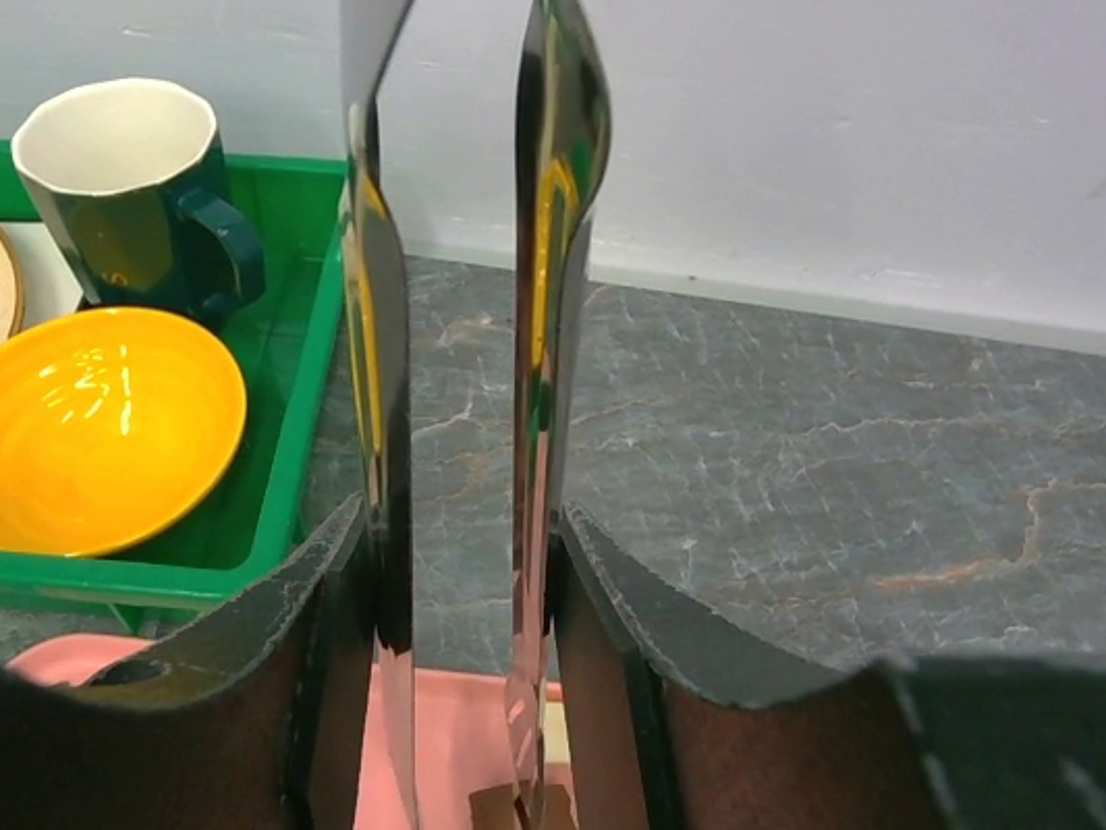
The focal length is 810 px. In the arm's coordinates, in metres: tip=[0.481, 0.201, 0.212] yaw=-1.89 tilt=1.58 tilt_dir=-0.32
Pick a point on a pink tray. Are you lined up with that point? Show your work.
Pink tray: pixel (463, 735)
Where the gripper would land if lowered straight down: (453, 802)
Offset right in the picture ≈ 0.003 m
Offset up in the picture ≈ 0.022 m
Picture right, in the arm's axes = (cos(yaw), sin(yaw)) = (cos(-1.89), sin(-1.89)) = (-0.314, -0.949)
Picture up, in the arm's axes = (-sin(yaw), cos(yaw)) = (0.949, -0.314)
Move = offset right * picture right + offset up * picture up = 0.003 * (-0.314, -0.949) + 0.022 * (0.949, -0.314) = (0.020, -0.010) m
Target = tip + move = (0.481, 0.201) + (0.020, -0.010) = (0.501, 0.191) m
Length of the move = sqrt(0.020^2 + (-0.010)^2) = 0.022 m
Lined up (within 0.02 m)? 0.022 >= 0.02, so no
